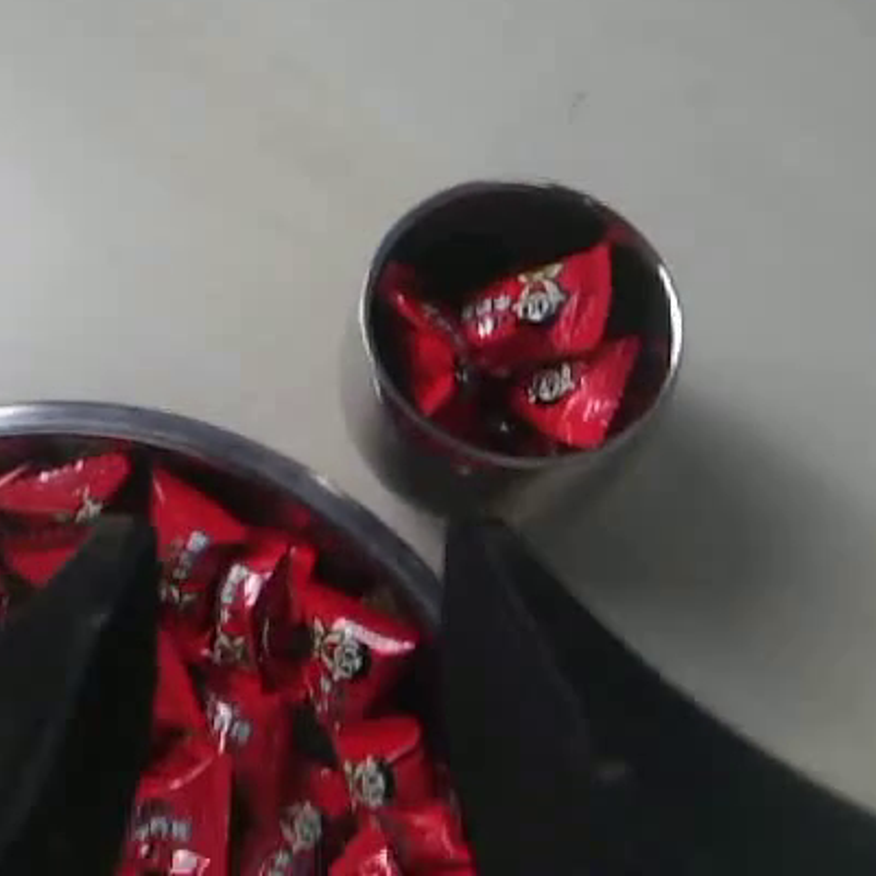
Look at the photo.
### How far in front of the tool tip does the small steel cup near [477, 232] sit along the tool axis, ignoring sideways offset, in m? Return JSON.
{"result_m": 0.135}

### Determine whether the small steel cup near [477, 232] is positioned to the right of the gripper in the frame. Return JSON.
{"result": true}

